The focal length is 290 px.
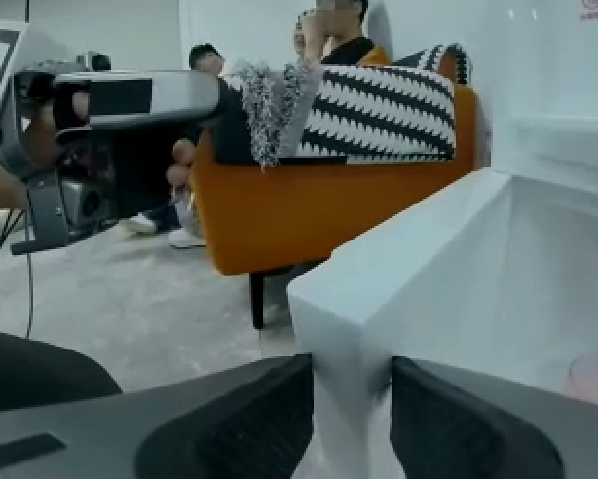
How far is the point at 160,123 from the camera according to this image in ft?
0.517

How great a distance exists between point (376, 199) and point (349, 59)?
2.085 ft

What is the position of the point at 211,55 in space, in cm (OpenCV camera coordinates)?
(-62.1, -119.5, 174.7)

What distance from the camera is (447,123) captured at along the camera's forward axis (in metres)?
0.532

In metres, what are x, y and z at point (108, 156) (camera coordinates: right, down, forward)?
(-0.139, -0.056, 0.196)

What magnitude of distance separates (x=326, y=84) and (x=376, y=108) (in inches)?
4.30

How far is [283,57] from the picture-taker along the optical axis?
2.427 meters

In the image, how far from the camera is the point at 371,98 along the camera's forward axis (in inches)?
20.57

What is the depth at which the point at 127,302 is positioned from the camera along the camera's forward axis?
35.34 inches

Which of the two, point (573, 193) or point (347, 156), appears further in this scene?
point (347, 156)

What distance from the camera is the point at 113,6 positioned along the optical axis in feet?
7.515

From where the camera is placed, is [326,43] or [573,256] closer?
[573,256]

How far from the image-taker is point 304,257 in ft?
2.184

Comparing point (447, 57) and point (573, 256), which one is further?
point (447, 57)

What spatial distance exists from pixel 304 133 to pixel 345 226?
0.772ft

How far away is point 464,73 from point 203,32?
8.649 feet

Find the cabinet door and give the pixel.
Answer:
(394, 269)

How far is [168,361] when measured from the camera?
0.641 m
